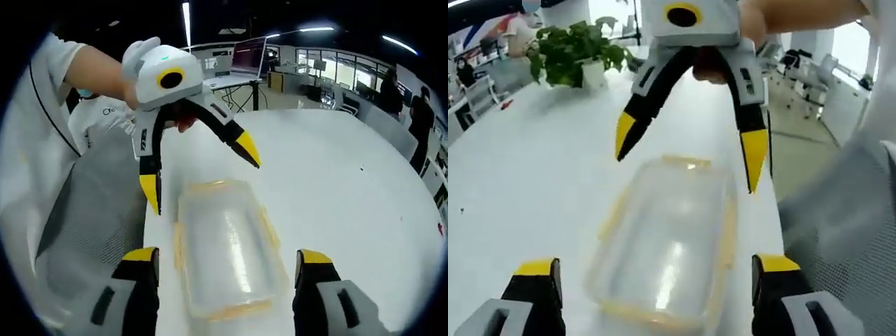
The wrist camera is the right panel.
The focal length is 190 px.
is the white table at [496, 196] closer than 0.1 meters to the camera No.
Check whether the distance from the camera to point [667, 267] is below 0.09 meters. No.
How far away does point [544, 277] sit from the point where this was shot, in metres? 0.070 meters.
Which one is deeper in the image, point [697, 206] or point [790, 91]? Point [790, 91].
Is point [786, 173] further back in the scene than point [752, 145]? Yes.
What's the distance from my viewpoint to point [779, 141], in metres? 1.760 meters.
